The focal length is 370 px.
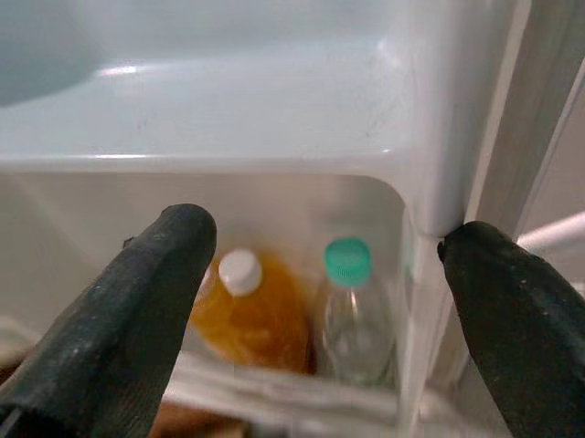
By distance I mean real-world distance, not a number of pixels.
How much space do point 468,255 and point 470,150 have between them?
0.028 m

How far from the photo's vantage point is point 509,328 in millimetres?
72

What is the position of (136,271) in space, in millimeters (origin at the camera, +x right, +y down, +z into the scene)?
(-28, 10, 66)

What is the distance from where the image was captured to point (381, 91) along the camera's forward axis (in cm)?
10.9

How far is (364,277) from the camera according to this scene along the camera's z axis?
0.220 metres

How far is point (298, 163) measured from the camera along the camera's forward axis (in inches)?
4.17

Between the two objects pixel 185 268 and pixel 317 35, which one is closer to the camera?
pixel 185 268

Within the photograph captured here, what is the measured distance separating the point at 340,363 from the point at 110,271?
259mm

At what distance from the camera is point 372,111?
10.6 centimetres

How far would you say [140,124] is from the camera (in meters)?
0.139

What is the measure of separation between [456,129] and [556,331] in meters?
0.051

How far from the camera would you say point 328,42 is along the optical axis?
128 mm

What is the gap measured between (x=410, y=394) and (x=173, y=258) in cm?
20.4

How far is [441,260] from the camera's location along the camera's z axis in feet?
0.326

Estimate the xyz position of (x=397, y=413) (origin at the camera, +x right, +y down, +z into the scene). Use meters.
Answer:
(0.074, 0.141, 0.259)

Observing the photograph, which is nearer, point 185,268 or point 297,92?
point 185,268

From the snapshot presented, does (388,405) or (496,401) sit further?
(388,405)
